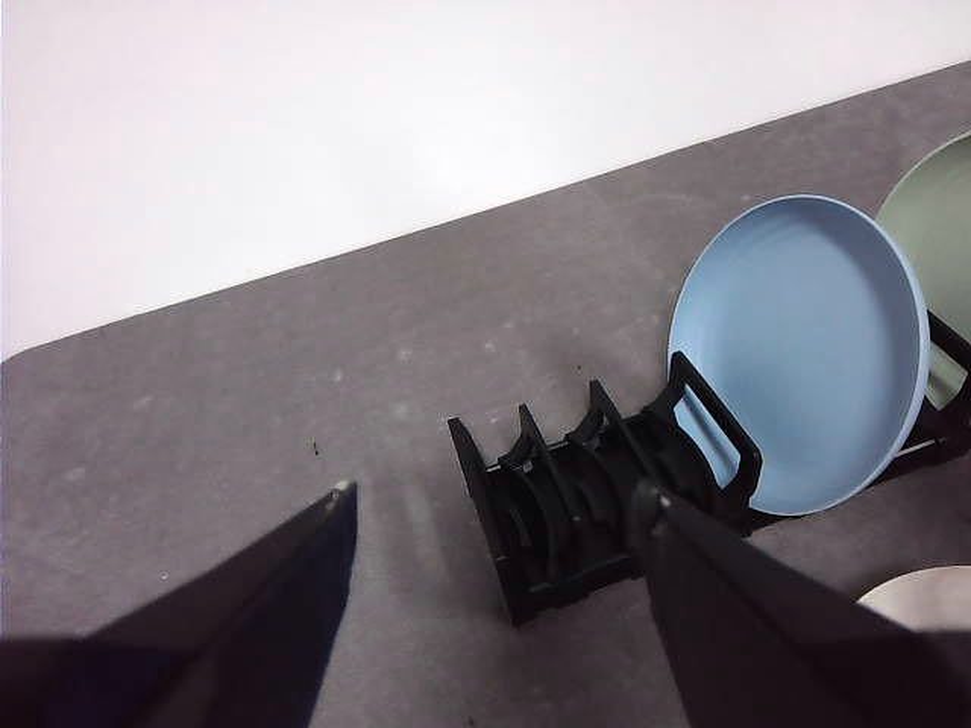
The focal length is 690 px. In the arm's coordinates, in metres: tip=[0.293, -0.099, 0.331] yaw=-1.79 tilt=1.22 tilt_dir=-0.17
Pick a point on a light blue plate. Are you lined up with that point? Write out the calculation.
Light blue plate: at (800, 314)
Spot straight below the gripper: below the image
Offset right in the image ~ 0.174 m
Offset up in the image ~ 0.287 m
Image right, in the arm's axes = (cos(yaw), sin(yaw)) = (cos(-1.79), sin(-1.79)) = (-0.217, -0.976)
Image up, in the arm's axes = (-sin(yaw), cos(yaw)) = (0.976, -0.217)
Move = offset right * image right + offset up * image up = 0.174 * (-0.217, -0.976) + 0.287 * (0.976, -0.217) = (0.242, -0.232) m
Target = tip + move = (0.293, -0.099) + (0.242, -0.232) = (0.535, -0.331) m
Distance to move = sqrt(0.242**2 + (-0.232)**2) = 0.335 m
Lined up (within 0.02 m)? 0.335 >= 0.02, so no
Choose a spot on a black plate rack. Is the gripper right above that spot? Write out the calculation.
Black plate rack: at (531, 531)
Spot straight below the gripper: below the image
Offset right in the image ~ -0.020 m
Offset up in the image ~ 0.206 m
Image right, in the arm's axes = (cos(yaw), sin(yaw)) = (cos(-1.79), sin(-1.79)) = (-0.217, -0.976)
Image up, in the arm's axes = (-sin(yaw), cos(yaw)) = (0.976, -0.217)
Move = offset right * image right + offset up * image up = -0.020 * (-0.217, -0.976) + 0.206 * (0.976, -0.217) = (0.205, -0.025) m
Target = tip + move = (0.293, -0.099) + (0.205, -0.025) = (0.498, -0.124) m
Distance to move = sqrt(0.205**2 + (-0.025)**2) = 0.207 m
Lined up (within 0.02 m)? 0.207 >= 0.02, so no
